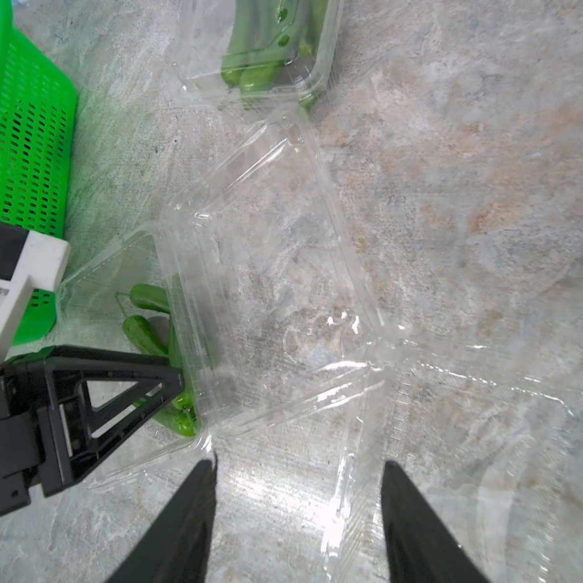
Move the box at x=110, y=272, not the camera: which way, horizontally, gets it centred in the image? right
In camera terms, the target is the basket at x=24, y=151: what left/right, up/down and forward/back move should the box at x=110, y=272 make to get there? 0.082 m to the left, then 0.117 m up, then 0.013 m back
